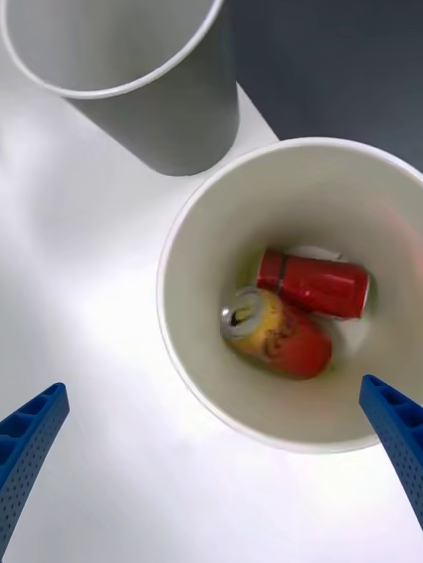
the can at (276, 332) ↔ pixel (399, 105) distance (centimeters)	41.2
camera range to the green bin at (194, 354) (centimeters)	30.0
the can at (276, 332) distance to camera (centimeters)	37.3
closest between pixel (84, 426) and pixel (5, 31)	pixel (5, 31)
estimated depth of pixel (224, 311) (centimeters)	39.3
